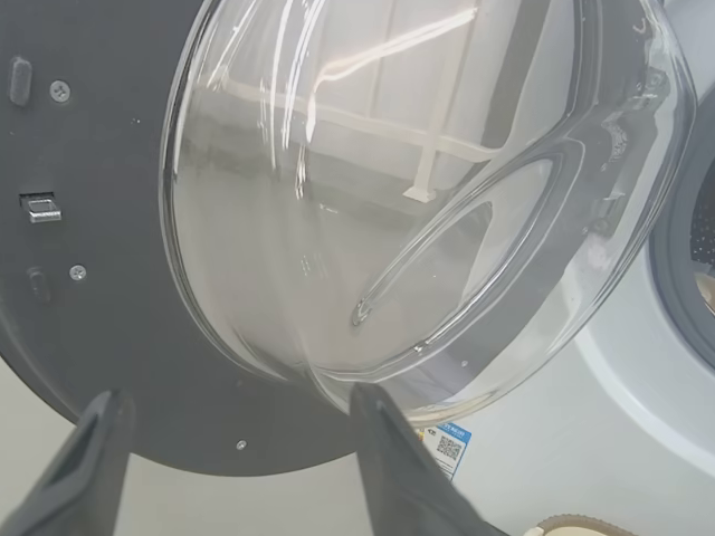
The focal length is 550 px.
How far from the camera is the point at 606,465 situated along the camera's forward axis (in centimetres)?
57.6

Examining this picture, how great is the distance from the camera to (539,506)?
24.76 inches

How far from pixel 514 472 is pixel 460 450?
0.199 ft

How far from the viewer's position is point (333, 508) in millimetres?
660

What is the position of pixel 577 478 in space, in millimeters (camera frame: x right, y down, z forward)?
(222, 217, 595)

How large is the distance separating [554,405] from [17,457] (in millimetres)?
619

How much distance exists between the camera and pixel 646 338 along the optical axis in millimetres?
539

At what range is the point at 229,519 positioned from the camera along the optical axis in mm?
605

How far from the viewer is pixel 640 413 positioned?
1.815 feet

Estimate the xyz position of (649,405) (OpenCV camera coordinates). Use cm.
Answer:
(26.7, 13.0, 55.4)

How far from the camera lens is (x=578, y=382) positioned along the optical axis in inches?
22.16

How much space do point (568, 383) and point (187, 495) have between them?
0.437 meters

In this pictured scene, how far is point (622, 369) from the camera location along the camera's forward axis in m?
0.556

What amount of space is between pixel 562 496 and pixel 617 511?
5.1cm

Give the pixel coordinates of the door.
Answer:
(45,193)
